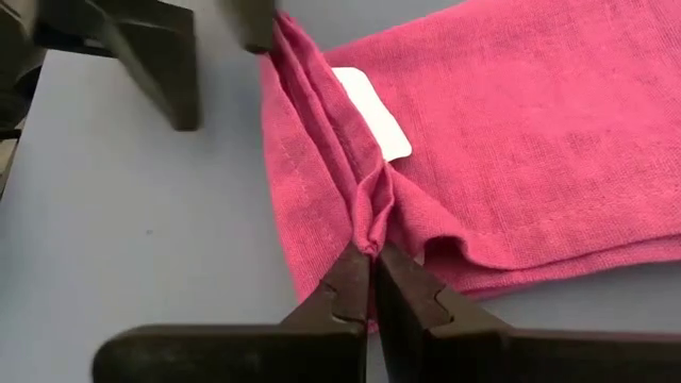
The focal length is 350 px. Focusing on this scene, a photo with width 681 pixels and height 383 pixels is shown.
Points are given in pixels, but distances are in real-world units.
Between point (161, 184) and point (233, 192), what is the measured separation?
1.56 inches

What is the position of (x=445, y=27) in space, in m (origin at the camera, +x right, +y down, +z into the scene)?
(0.043, -0.068, 0.141)

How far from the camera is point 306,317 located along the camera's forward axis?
59 millimetres

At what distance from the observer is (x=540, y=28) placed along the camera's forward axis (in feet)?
0.44

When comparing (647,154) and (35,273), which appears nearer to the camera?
(647,154)

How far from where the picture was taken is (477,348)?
0.04 m

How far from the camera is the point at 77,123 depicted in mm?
191

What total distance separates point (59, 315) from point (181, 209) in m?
0.07

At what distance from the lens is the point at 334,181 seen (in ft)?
0.41

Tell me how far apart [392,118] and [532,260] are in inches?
2.72

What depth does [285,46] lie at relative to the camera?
146mm

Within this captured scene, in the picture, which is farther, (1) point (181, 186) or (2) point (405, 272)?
(1) point (181, 186)

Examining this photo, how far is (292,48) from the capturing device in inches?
5.85

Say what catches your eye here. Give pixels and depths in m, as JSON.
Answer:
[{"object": "white tag", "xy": [371, 112], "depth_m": 0.135}]

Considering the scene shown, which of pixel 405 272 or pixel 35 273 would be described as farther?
pixel 35 273

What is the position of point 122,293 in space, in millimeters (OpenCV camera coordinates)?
(-89, 41, 139)

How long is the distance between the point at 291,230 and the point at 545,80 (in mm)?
108

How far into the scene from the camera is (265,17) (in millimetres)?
109
